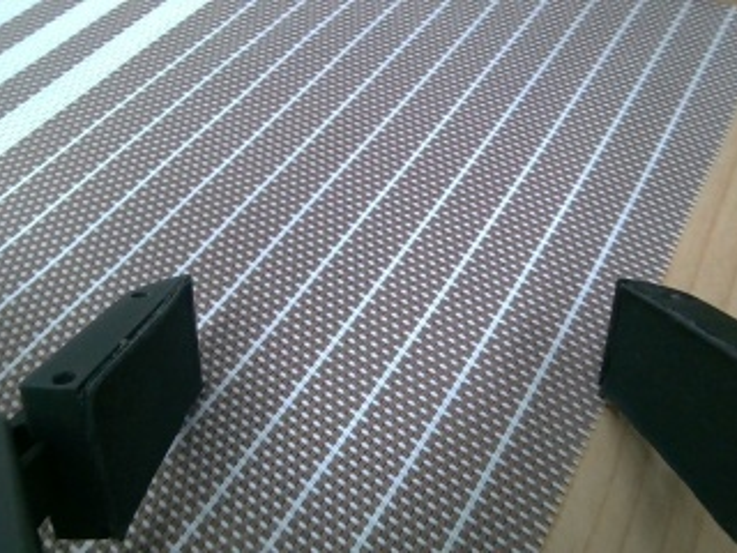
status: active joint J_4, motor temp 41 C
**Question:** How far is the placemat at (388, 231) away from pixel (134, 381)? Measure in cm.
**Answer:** Taking depth into account, the placemat at (388, 231) and pixel (134, 381) are 6.7 cm apart.

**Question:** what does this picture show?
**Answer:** A close view of a striped woven mat on light wood, with a black gripper finger on each side.

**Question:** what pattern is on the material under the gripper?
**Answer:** Light stripes on a woven texture

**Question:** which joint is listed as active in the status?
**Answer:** J_4

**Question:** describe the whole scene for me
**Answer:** Two black gripper fingers sit at the left and right edges, over a woven brownish-grey mat with pale stripes. The mat lies on a light wood surface, which shows along the right side. There are no other objects on the mat in view.

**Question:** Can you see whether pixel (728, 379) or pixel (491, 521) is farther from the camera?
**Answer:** Between pixel (491, 521) and pixel (728, 379), the one that lies farther from the camera is pixel (491, 521).

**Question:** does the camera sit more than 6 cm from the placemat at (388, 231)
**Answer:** Yes.

